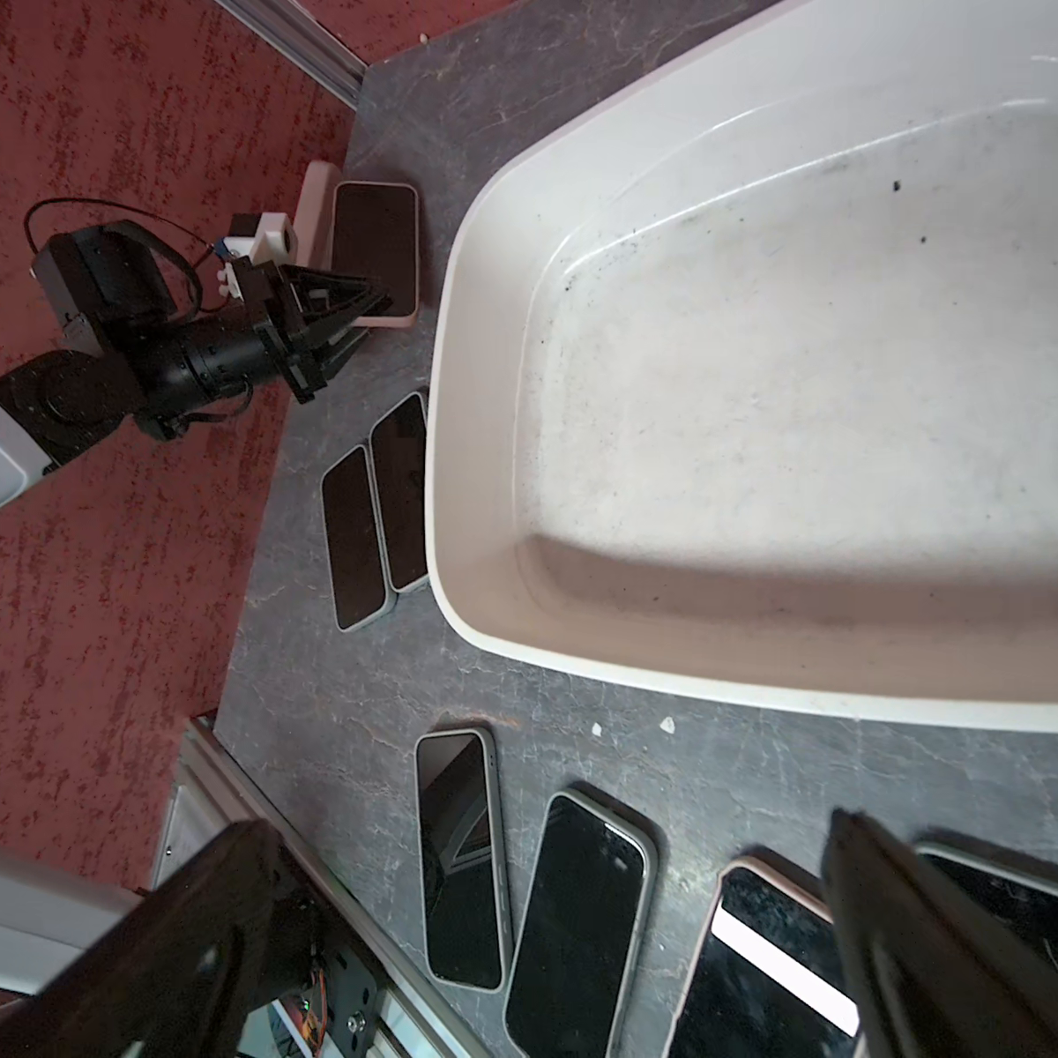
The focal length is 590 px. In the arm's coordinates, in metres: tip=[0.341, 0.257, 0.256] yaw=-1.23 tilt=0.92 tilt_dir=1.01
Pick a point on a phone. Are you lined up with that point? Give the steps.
Phone: at (594, 865)
Where the gripper would land if lowered straight down: (867, 733)
Gap right in the image ≈ -0.150 m
Gap up in the image ≈ -0.079 m
Image right, in the arm's axes = (cos(yaw), sin(yaw)) = (cos(-1.23), sin(-1.23)) = (0.334, -0.942)
Image up, in the arm's axes = (-sin(yaw), cos(yaw)) = (0.942, 0.334)
Move = gap right × image right + gap up × image up = -0.150 × (0.334, -0.942) + (-0.079) × (0.942, 0.334) = (-0.125, 0.115) m
New position = tip + move = (0.341, 0.257) + (-0.125, 0.115) = (0.216, 0.372) m
Length of the move = √((-0.125)² + 0.115²) = 0.170 m
Lined up (within 0.02 m)? 0.170 ≥ 0.02, so no
